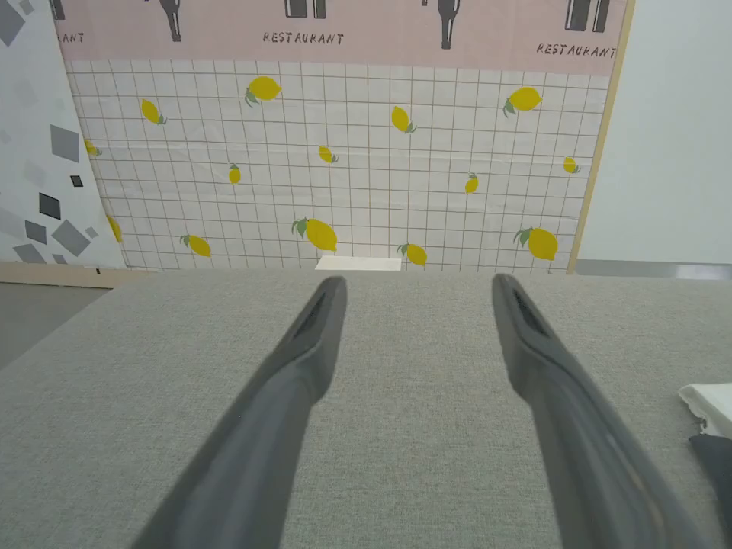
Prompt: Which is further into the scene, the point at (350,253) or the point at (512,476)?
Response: point at (350,253)

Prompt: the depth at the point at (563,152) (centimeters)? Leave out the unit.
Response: 84.9

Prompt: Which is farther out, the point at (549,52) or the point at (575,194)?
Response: point at (575,194)

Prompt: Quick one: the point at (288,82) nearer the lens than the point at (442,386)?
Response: no

